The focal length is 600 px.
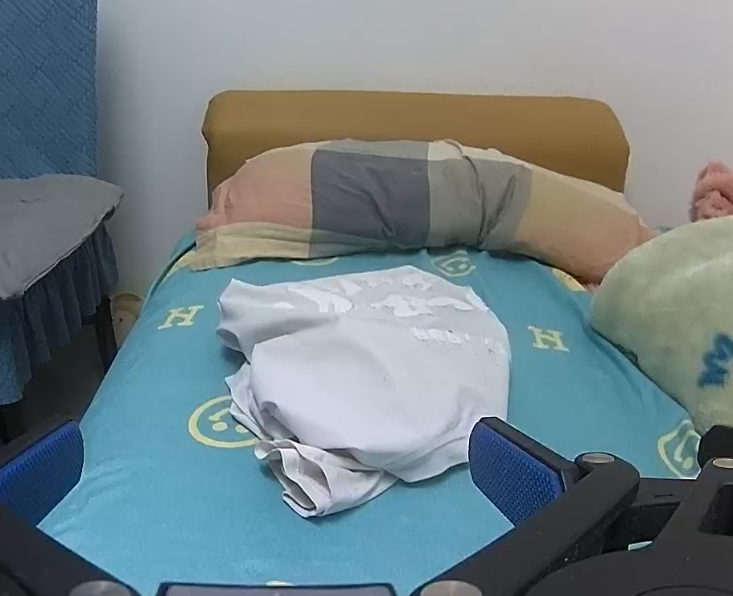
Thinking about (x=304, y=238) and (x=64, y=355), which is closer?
(x=304, y=238)

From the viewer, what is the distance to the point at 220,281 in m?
0.74

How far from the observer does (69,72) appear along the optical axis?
3.142ft

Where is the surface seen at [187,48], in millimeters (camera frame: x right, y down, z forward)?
(-367, -527, 1148)

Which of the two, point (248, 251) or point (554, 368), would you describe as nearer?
point (554, 368)

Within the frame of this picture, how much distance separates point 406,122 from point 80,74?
618mm

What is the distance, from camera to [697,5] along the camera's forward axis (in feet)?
3.55

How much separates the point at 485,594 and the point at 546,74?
1267 mm

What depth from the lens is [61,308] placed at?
94.7 centimetres

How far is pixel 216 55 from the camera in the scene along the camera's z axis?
3.789 feet

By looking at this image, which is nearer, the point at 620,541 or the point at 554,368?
the point at 620,541

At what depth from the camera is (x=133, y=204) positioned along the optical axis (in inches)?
50.44

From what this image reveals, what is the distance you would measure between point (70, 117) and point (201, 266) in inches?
19.15

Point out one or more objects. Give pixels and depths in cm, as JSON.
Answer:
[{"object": "turquoise sheet", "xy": [144, 361], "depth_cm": 57.1}, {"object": "turquoise patterned bedsheet", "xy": [152, 441], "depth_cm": 45.6}, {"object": "crumpled white printed T-shirt", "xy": [365, 369], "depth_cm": 45.2}, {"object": "checked pillow", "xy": [417, 204], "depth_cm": 82.9}]

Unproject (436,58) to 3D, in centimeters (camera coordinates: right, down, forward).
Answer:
(15.4, -48.6, 116.0)

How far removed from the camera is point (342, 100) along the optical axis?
1112 mm

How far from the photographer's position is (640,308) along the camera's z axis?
0.57 meters

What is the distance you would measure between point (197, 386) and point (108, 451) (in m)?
0.11
